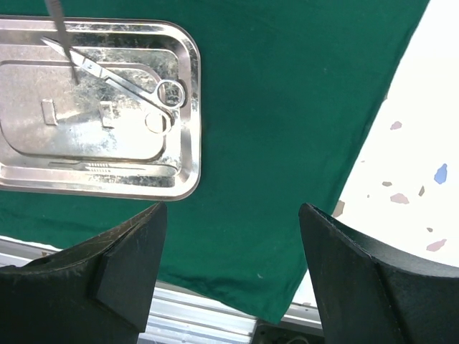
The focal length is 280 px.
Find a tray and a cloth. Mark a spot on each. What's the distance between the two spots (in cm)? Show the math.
Tray: at (84, 139), depth ≈ 28.0 cm
Cloth: at (298, 72), depth ≈ 24.7 cm
Gap across the image ≈ 21.3 cm
Depth gap = 28.0 - 24.7 = 3.3 cm
Total distance = sqrt(gap across the image^2 + depth gap^2) = sqrt(21.3^2 + 3.3^2) = 21.6 cm
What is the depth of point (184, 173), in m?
0.284
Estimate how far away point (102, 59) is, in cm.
25.4
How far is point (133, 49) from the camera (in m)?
0.249
